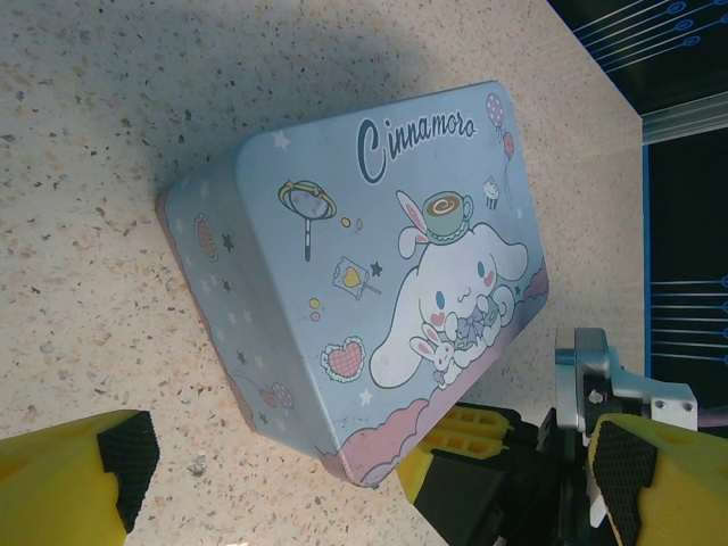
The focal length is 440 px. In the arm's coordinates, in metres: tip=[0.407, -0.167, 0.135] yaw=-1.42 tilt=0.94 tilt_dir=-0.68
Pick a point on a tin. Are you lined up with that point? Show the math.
Tin: pixel (375, 262)
Spot straight below the gripper: (158, 377)
Error right in the image ≈ 0.048 m
Error up in the image ≈ 0.045 m
Image right, in the arm's axes = (cos(yaw), sin(yaw)) = (cos(-1.42), sin(-1.42)) = (0.150, -0.989)
Image up, in the arm's axes = (-sin(yaw), cos(yaw)) = (0.989, 0.150)
Move = error right × image right + error up × image up = 0.048 × (0.150, -0.989) + 0.045 × (0.989, 0.150) = (0.052, -0.041) m
New position = tip + move = (0.407, -0.167) + (0.052, -0.041) = (0.459, -0.208) m
Length of the move = √(0.052² + (-0.041)²) = 0.066 m
Lined up (within 0.02 m)? 0.066 ≥ 0.02, so no
